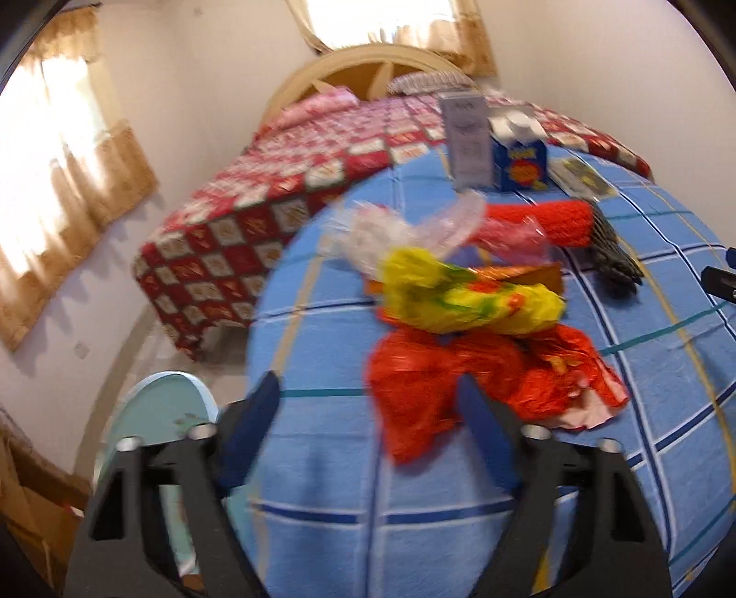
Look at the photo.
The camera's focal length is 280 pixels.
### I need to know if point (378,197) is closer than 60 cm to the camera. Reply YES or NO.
YES

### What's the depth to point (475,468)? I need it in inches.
Maybe 4.5 in.

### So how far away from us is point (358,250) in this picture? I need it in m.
0.198 m from the camera.

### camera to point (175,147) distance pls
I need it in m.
It's roughly 1.694 m from the lens.

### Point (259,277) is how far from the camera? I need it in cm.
Roughly 76.7 cm.

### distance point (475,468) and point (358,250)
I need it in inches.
Best guess: 6.1 in.

